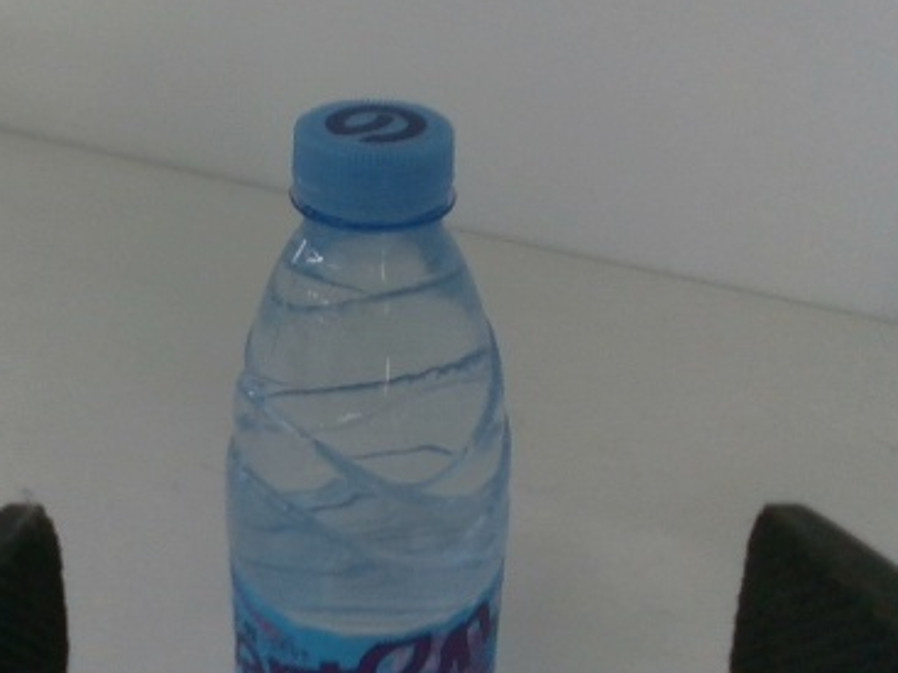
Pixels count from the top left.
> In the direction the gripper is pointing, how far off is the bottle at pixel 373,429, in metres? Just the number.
0.097
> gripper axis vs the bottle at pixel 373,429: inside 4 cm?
Yes.
